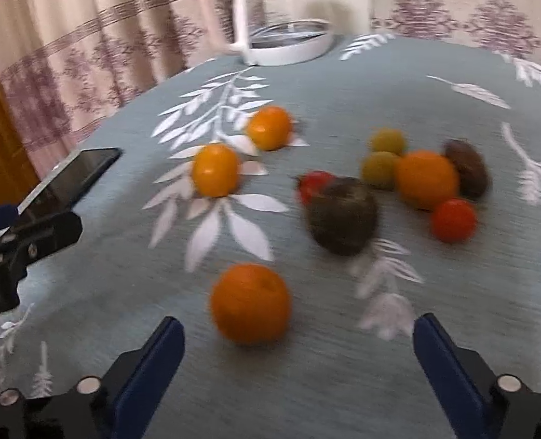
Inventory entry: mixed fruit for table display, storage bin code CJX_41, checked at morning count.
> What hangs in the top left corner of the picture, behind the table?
A curtain with a floral pattern hangs there.
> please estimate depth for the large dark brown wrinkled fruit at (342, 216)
6 inches.
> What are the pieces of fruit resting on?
They are resting on a grey-blue tablecloth with a white leaf print.
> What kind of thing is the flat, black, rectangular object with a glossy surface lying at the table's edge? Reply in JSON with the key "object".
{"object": "smartphone"}
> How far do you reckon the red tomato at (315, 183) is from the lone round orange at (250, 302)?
3 inches.
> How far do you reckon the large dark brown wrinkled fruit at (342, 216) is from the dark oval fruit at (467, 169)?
4 inches.
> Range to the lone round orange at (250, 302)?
5 inches.
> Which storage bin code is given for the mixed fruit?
CJX_41
